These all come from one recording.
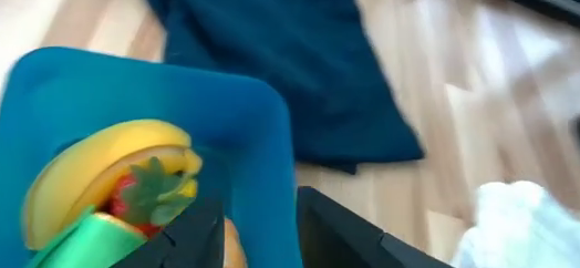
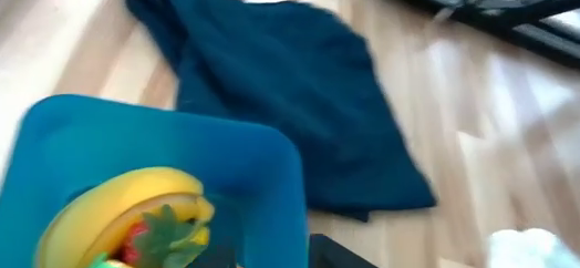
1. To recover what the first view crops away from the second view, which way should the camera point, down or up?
up
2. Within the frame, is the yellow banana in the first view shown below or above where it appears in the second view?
above
